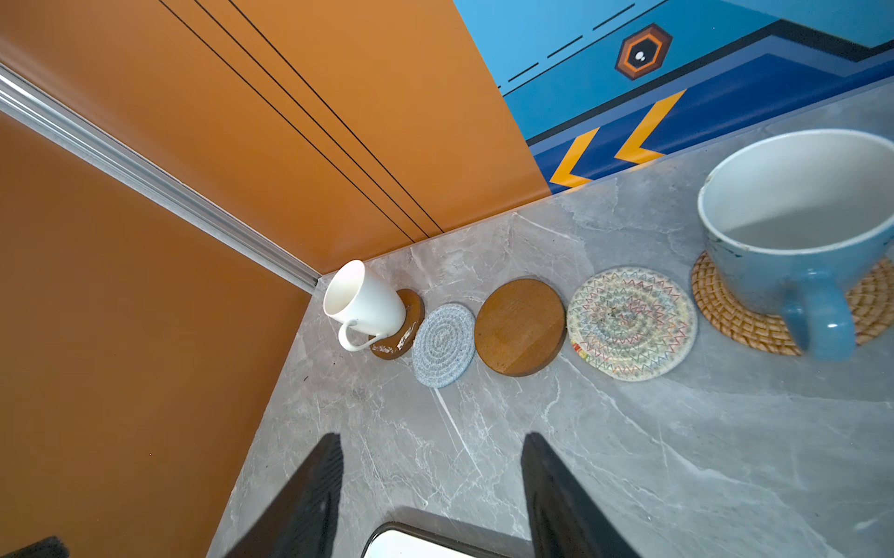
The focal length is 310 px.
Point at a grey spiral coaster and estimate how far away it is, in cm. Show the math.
Position in the image: (445, 338)
Opposite edges: (442, 305), (444, 386)
Span in pixels = √((444 − 442)² + (386 − 305)²) = 81 px
Actual span ≈ 10.7 cm
Depth = focal length × actual span / span in pixels = 310 × 10.7 / 81 = 41.0 cm
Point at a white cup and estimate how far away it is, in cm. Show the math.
Position in the image: (361, 301)
Opposite edges: (342, 266), (380, 339)
Span in pixels = √((380 − 342)² + (339 − 266)²) = 82 px
Actual span ≈ 11.3 cm
Depth = focal length × actual span / span in pixels = 310 × 11.3 / 82 = 42.7 cm
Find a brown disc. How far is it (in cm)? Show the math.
Position in the image: (519, 326)
Opposite edges: (520, 279), (520, 375)
Span in pixels = 375 − 279 = 96 px
Actual span ≈ 10.8 cm
Depth = focal length × actual span / span in pixels = 310 × 10.8 / 96 = 34.9 cm
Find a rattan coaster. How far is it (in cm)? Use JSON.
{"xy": [759, 330], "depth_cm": 23.5}
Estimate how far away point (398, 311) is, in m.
0.46
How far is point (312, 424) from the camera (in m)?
0.51
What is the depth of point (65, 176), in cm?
51.2
